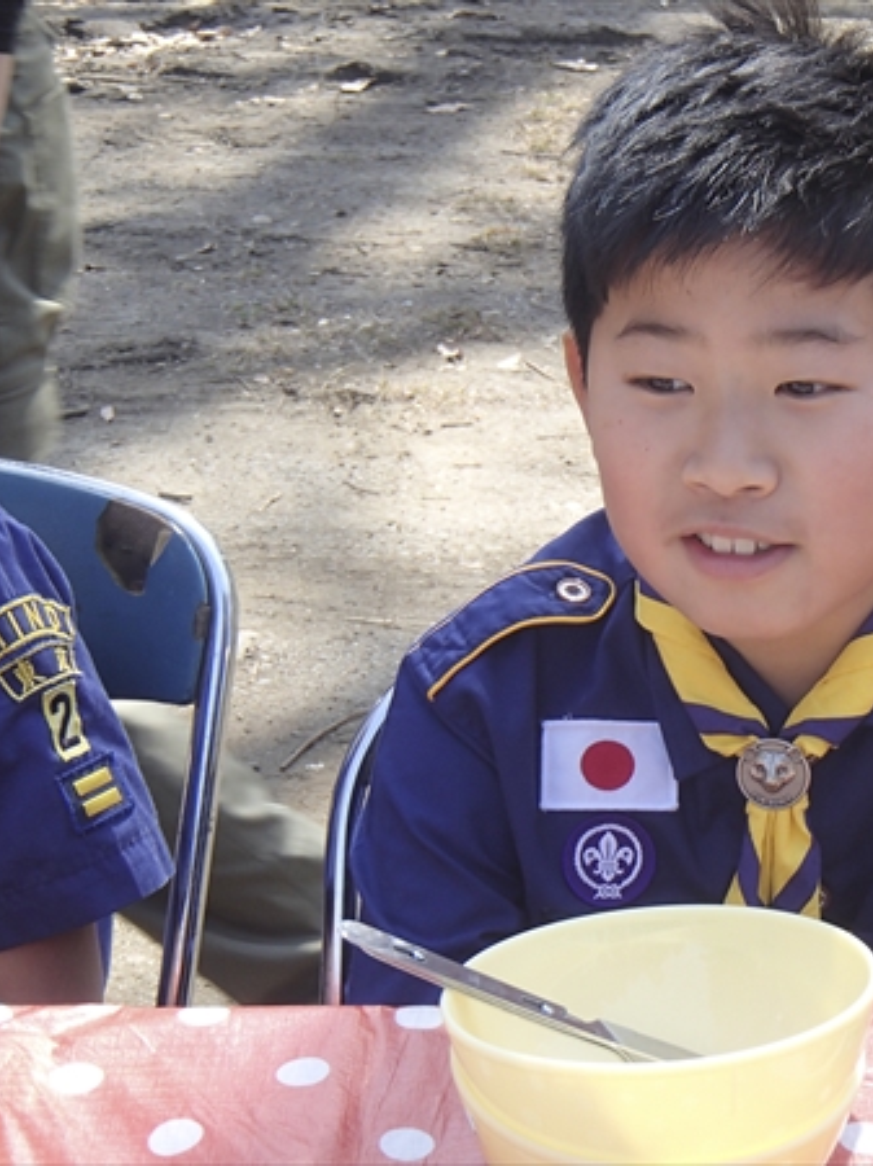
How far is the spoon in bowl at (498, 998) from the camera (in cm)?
149.7
